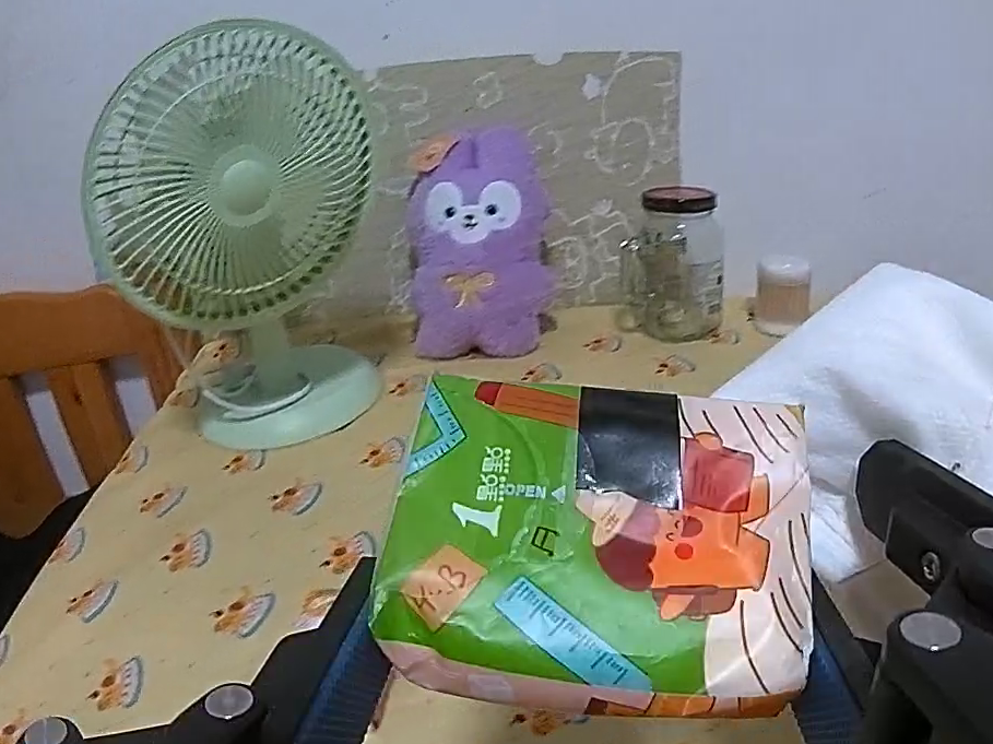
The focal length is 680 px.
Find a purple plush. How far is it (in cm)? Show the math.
Pixel: (479, 210)
Edge pixels: (413, 247), (542, 239)
Apparent size = sqrt((542 - 413)^2 + (247 - 239)^2) = 129 px
Actual size: about 12.3 cm
Depth = focal length * actual size / apparent size = 680 * 12.3 / 129 = 64.8 cm
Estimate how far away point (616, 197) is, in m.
0.702
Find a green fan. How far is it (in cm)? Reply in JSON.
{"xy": [231, 155], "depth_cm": 37.1}
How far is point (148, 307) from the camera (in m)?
0.390
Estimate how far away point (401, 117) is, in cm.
63.2
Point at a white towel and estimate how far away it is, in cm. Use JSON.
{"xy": [910, 357], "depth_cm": 13.0}
